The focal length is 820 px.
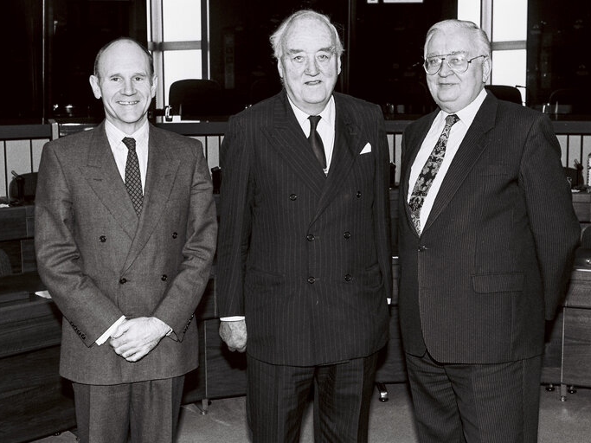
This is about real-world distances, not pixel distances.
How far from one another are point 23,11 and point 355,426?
8452mm

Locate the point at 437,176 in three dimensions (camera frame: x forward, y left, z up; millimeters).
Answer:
(2191, -380, 119)

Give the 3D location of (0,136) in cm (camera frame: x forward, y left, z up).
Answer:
(464, 167, 48)

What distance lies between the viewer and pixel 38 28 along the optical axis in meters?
7.30

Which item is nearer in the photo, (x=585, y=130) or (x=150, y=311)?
(x=150, y=311)

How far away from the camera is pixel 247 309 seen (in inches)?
87.5

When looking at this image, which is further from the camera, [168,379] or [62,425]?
[62,425]

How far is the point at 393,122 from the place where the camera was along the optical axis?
515cm

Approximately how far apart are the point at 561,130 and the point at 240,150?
3382 mm

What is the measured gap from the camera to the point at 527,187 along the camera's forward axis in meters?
2.09

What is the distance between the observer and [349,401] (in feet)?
7.15

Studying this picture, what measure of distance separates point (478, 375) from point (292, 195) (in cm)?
69

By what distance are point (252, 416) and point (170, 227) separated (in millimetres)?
573

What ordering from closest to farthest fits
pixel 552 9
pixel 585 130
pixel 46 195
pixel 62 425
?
pixel 46 195 < pixel 62 425 < pixel 585 130 < pixel 552 9

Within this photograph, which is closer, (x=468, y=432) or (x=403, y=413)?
(x=468, y=432)

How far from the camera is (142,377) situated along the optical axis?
2.07 metres

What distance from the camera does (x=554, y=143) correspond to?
6.99 ft

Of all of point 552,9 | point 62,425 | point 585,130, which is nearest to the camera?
point 62,425

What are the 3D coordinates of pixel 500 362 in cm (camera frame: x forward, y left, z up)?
(216, -54, -37)

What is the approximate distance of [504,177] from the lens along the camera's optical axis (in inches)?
82.6

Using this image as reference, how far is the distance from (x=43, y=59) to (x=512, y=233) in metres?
5.62

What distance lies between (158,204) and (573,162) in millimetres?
3599

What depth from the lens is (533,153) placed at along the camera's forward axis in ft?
6.83
